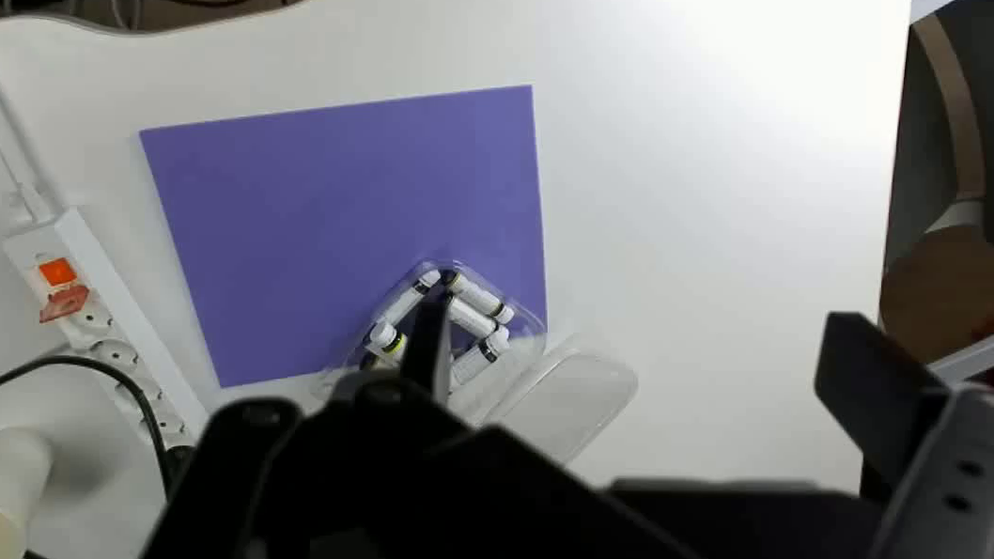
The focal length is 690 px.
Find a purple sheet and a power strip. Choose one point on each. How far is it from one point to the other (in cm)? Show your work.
Purple sheet: at (315, 196), depth ≈ 60.5 cm
Power strip: at (56, 253), depth ≈ 54.6 cm
Gap in the image plane ≈ 19.4 cm
Depth gap = 60.5 − 54.6 = 5.9 cm
Distance = √(gap in the image plane² + depth gap²) = √(19.4² + 5.9²) = 20.3 cm
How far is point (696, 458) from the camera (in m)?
0.850
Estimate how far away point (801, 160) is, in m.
0.692
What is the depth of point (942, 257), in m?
1.694
